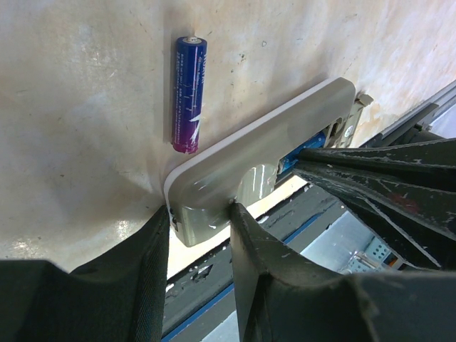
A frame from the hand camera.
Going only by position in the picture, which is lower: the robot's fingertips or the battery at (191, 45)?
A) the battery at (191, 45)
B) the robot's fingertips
B
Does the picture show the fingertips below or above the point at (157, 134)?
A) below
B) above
A
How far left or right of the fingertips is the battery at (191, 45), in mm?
3 mm left
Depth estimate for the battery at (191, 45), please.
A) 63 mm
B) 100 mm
B
